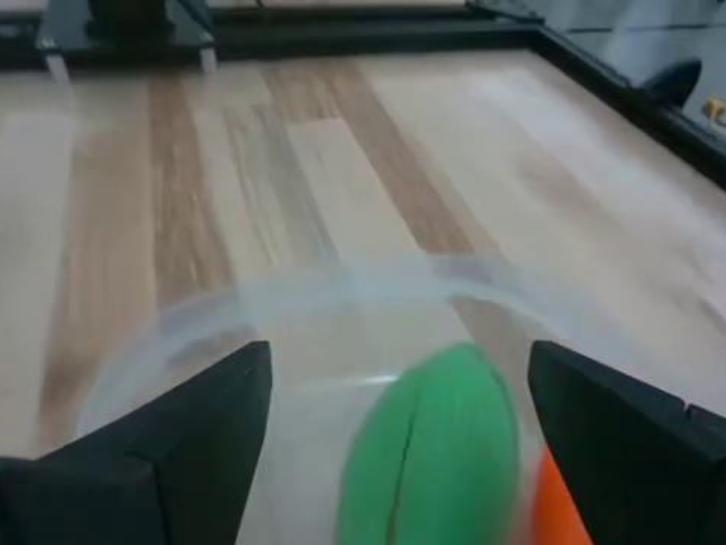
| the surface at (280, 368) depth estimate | 199 millimeters |
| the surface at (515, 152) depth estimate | 341 millimeters |
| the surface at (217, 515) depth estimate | 75 millimeters |
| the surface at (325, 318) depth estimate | 220 millimeters |
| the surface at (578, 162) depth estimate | 339 millimeters |
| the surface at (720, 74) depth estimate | 2683 millimeters |
